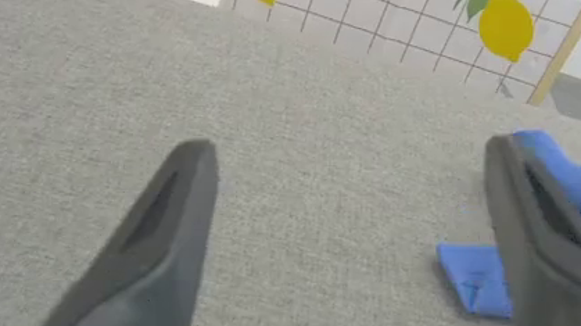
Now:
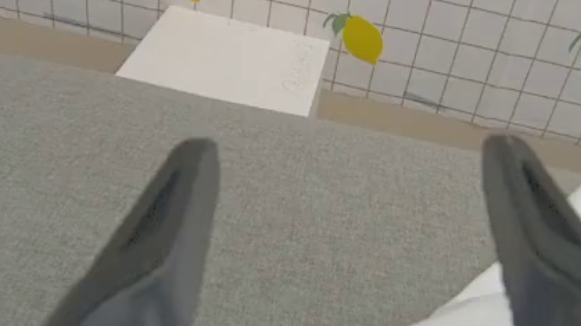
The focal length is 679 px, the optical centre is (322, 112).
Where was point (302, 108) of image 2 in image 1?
hidden
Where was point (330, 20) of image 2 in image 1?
out of view
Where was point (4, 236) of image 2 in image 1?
out of view
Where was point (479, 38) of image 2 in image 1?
out of view
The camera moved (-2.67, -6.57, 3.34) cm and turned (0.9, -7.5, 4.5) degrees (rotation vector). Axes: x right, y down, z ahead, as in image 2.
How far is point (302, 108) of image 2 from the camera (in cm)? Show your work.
Match in image 1: hidden, so can't triangulate
Depth: about 74.6 cm
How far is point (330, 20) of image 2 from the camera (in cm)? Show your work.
Match in image 1: out of view, so can't triangulate
Depth: about 86.2 cm
